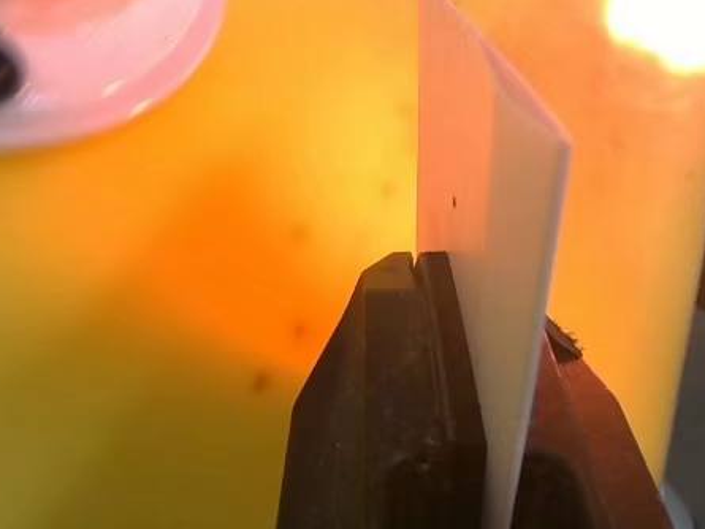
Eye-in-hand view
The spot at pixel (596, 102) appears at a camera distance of 258 mm.
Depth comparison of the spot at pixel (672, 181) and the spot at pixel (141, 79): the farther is the spot at pixel (672, 181).
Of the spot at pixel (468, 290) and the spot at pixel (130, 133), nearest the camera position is the spot at pixel (468, 290).
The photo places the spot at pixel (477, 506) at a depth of 63 mm.
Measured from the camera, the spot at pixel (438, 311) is 74 mm away.
